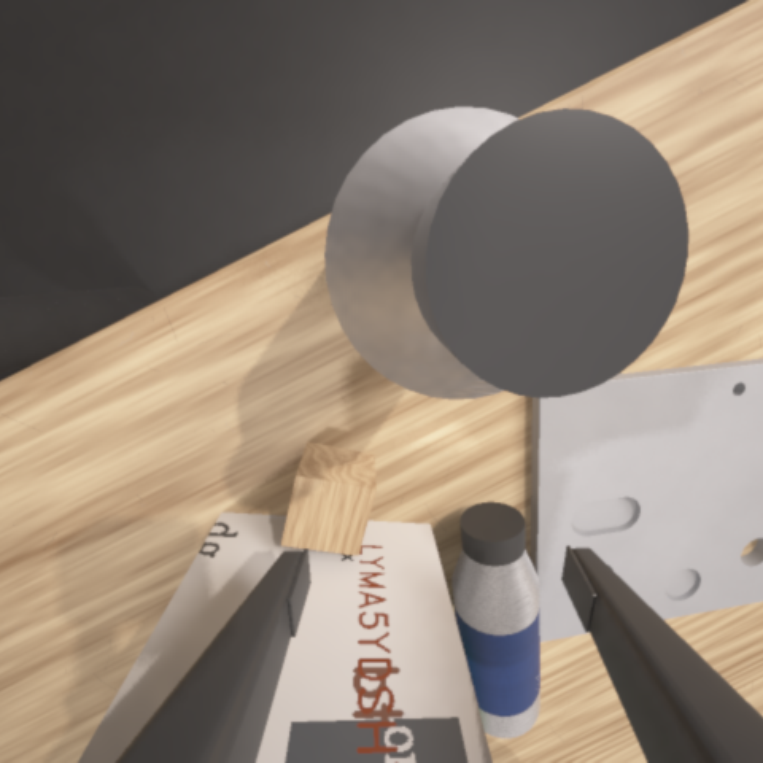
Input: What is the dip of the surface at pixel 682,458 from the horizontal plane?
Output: 0°
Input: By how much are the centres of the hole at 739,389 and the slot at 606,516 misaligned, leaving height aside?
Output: 92 millimeters
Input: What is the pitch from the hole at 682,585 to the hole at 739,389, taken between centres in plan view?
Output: 119 millimeters
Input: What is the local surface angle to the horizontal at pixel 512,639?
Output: 3°
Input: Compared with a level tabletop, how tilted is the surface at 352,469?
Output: 90°
